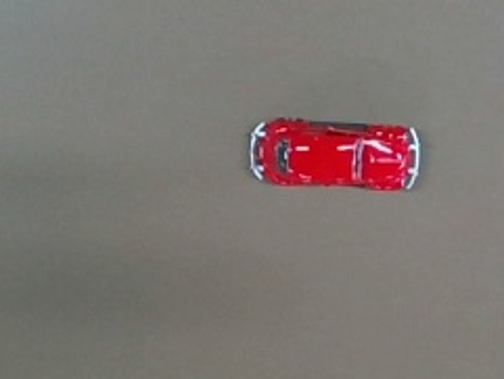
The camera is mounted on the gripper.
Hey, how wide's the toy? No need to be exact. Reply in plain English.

43 millimetres wide.

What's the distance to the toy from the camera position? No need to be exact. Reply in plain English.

553 millimetres from the camera.

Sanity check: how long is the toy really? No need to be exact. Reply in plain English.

Probably 121 millimetres.

